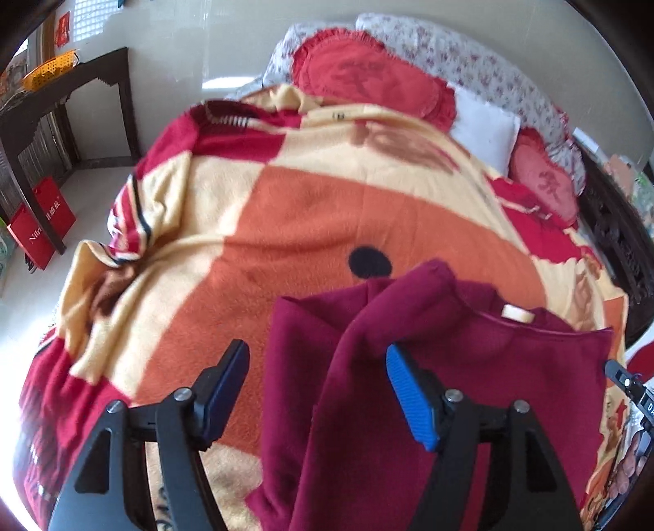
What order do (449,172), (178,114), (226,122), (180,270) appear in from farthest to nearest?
1. (178,114)
2. (226,122)
3. (449,172)
4. (180,270)

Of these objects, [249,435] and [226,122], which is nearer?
[249,435]

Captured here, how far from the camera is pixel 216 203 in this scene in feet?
0.666

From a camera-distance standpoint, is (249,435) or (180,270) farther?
(180,270)

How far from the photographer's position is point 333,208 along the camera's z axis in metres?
0.204

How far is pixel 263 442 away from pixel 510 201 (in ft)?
1.552

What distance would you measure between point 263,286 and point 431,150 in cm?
27.4

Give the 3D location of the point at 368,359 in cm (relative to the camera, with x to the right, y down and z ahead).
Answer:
(3.0, 4.6, 13.5)

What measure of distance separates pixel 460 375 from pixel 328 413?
3.96 inches

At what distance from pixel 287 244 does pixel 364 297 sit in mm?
69

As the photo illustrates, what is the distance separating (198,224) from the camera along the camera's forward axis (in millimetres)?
200

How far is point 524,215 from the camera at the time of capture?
0.290 metres

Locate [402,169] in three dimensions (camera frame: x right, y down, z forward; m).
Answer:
(0.093, -0.117, 0.238)

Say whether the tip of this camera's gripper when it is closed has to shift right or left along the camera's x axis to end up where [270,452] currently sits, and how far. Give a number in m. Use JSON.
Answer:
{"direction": "left", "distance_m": 0.025}

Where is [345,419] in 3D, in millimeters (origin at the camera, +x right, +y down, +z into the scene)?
(16, 76, 119)

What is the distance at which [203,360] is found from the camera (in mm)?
141

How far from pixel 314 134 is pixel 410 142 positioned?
12.3 cm

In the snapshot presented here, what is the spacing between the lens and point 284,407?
12.6cm

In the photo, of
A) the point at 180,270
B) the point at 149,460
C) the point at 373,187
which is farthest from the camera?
the point at 373,187

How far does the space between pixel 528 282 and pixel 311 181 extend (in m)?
0.251

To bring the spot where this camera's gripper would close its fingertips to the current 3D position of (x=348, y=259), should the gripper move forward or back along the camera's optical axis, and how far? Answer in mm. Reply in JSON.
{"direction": "forward", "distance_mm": 61}

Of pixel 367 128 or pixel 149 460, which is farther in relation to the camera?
pixel 367 128

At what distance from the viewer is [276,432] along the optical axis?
0.389ft

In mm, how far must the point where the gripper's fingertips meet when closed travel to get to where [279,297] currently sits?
41

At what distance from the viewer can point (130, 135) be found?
102.0 cm

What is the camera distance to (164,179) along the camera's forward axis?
0.199m

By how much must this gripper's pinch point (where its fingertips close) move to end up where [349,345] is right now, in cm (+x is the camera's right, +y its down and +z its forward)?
(1.9, 0.1, 0.1)
